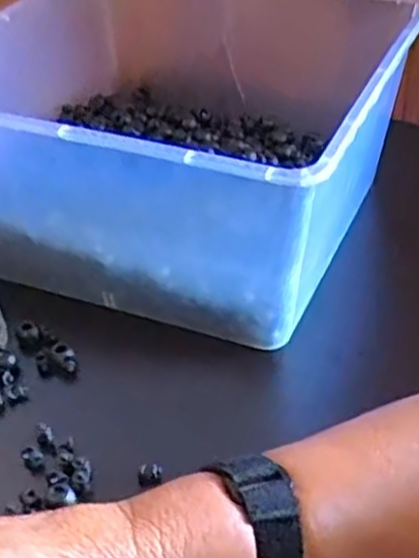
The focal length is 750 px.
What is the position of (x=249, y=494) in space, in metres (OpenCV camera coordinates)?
(0.016, 0.085, 0.291)

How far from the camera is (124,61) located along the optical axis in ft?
2.312

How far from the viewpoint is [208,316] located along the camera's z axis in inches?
19.30

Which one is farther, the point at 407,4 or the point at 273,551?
the point at 407,4

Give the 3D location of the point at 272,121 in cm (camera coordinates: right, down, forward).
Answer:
(5.5, -13.8, 66.8)

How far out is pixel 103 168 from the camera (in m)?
0.434

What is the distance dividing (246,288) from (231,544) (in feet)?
0.676

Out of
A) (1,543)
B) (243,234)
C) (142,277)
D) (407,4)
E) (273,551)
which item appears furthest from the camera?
(407,4)

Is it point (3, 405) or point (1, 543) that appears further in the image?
point (3, 405)

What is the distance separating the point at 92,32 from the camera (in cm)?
67.1

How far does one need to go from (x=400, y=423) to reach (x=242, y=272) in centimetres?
15.8

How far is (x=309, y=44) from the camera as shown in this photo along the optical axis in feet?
2.068

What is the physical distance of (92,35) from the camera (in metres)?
0.671

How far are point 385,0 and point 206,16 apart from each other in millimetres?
153

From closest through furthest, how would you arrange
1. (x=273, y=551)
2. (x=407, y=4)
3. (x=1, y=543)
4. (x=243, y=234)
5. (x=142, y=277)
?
(x=1, y=543)
(x=273, y=551)
(x=243, y=234)
(x=142, y=277)
(x=407, y=4)

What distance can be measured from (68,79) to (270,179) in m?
0.334

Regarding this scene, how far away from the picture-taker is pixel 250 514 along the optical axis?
286mm

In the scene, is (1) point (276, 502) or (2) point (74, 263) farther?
(2) point (74, 263)

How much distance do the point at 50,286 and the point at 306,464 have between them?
0.278m

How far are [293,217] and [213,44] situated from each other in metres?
0.307

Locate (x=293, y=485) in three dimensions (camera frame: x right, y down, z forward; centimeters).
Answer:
(3.4, 8.4, 29.9)

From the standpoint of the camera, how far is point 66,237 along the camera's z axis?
49.4 centimetres

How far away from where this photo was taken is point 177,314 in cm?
50.0
